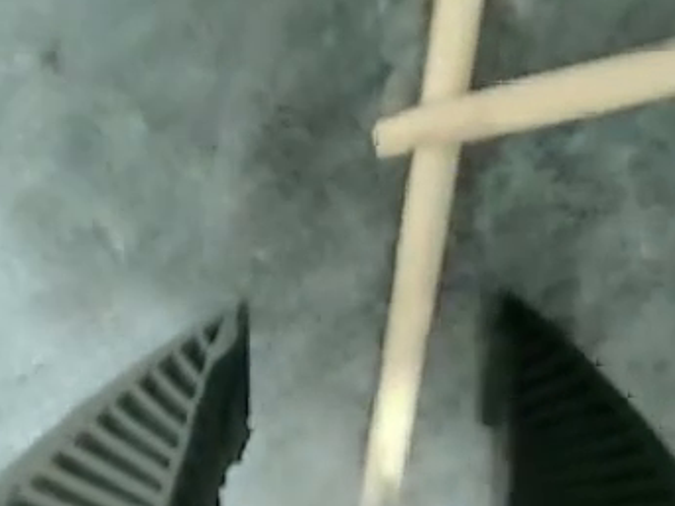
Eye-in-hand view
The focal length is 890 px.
<question>The surface at (662, 239) vs the surface at (246, 453): is the first one farther from the camera?
1) Yes
2) No</question>
<answer>2</answer>
<question>Roughly how far is the surface at (107, 156) from the surface at (463, 95) in the actual scene?
1) 4.8cm
2) 19.9cm
3) 9.8cm
4) 2.4cm</question>
<answer>1</answer>
<question>Does the surface at (107, 156) fall at a range of less than 30cm from the camera?
1) No
2) Yes</question>
<answer>2</answer>
<question>How far is it from the surface at (662, 239) over to the surface at (239, 294)?
1) 5.7cm
2) 3.7cm</question>
<answer>1</answer>
<question>Is the surface at (408, 69) more distant from the camera than 5cm?
1) Yes
2) No</question>
<answer>1</answer>
